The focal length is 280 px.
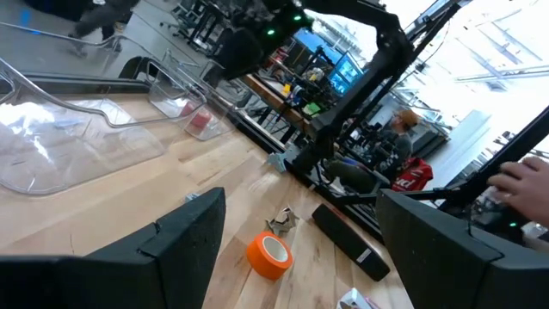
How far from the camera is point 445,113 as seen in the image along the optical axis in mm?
4815

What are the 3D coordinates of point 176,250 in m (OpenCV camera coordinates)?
(-0.023, 0.023, 0.066)

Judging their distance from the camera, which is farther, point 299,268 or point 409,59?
point 409,59

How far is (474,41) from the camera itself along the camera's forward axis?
4.364 m

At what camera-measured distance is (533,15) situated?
12.140 feet

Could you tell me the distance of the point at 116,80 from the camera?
569 millimetres

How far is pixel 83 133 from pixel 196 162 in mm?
182

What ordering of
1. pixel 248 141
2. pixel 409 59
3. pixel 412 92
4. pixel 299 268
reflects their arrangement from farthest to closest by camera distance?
pixel 412 92
pixel 248 141
pixel 409 59
pixel 299 268

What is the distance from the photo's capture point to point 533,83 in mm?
4038

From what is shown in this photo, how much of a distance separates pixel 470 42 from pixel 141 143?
17.935ft

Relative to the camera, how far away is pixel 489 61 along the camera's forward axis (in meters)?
4.349

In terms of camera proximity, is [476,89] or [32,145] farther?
[476,89]

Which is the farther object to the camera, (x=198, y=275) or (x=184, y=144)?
(x=184, y=144)

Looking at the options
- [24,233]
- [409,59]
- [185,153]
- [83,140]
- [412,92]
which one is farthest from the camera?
[412,92]

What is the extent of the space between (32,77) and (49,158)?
17.6 centimetres

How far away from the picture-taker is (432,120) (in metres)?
4.853

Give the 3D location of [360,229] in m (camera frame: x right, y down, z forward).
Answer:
(0.258, 0.225, 0.833)

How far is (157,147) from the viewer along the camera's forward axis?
0.464m

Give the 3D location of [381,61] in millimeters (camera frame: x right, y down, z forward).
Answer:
(256, -222, 664)

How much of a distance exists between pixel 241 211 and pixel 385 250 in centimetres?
51.8

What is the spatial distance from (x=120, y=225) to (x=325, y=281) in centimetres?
31.7

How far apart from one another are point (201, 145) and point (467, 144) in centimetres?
523.1

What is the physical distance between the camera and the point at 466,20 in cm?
427.2
